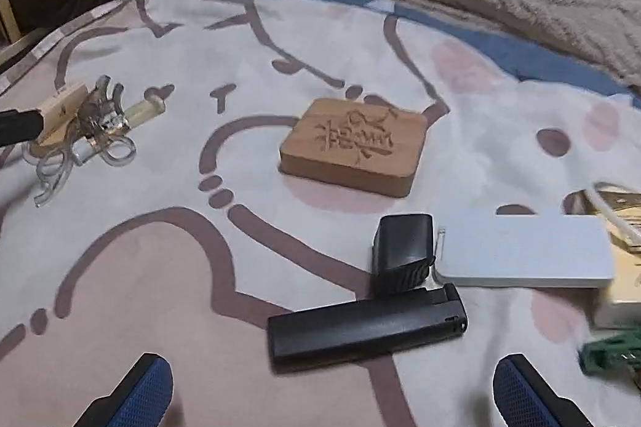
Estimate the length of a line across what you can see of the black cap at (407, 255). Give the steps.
Real size: about 2.5 cm
Edge pixels: (372, 255), (433, 255)
Size in pixels = 433 - 372 = 61 px
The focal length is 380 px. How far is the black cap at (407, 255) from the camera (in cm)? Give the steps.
Distance = focal length * real size / size in pixels = 380 * 2.5 / 61 = 15.6 cm
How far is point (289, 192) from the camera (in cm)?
19.5
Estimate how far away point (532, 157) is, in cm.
21.0
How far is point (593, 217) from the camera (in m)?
0.150
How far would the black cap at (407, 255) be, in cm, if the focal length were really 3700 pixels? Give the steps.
Distance = focal length * real size / size in pixels = 3700 * 2.5 / 61 = 151.6 cm
